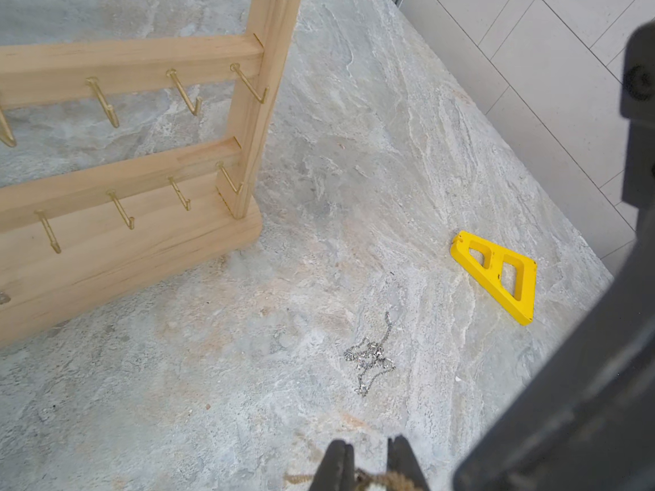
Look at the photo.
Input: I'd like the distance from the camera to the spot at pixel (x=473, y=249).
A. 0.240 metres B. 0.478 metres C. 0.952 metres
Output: B
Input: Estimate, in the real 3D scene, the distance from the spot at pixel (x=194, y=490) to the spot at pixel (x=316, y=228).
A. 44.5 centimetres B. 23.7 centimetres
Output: B
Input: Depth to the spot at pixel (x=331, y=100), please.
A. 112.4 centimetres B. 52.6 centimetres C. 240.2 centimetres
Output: B
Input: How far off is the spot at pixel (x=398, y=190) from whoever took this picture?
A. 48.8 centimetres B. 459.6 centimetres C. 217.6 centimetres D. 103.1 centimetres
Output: A
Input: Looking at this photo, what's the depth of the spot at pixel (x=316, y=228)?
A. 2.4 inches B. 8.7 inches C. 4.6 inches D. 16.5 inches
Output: D
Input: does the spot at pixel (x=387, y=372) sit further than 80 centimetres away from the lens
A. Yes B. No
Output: B
